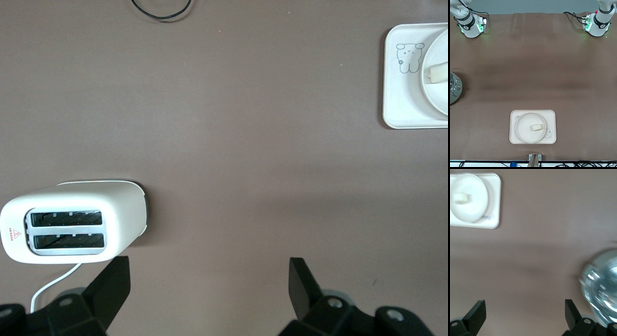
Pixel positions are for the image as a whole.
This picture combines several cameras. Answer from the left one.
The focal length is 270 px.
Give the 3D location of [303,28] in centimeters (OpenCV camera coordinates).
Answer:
(16.8, -30.9, 58.4)

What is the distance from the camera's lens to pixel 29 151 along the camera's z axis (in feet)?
2.028

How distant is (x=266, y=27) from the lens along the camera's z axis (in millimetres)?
585

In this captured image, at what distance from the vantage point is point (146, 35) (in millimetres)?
590

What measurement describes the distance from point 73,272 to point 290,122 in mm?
620

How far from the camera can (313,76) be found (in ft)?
1.948

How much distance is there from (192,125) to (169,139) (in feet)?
0.200

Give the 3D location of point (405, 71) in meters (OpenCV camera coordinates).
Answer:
(0.392, -0.218, 0.587)

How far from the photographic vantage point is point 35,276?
64.7 cm

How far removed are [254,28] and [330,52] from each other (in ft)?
0.567

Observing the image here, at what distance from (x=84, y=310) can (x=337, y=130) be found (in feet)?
1.979

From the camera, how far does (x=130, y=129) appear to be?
611 mm

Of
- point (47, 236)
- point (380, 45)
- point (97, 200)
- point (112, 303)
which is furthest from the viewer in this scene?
point (380, 45)

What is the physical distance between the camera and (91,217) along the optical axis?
1.630ft

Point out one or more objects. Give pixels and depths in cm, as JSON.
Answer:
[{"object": "white toaster", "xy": [73, 222], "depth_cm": 49.5}]

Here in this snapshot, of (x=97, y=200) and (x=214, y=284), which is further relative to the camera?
(x=214, y=284)

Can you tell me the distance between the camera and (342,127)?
60.4 centimetres

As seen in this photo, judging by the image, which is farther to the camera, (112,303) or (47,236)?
(47,236)
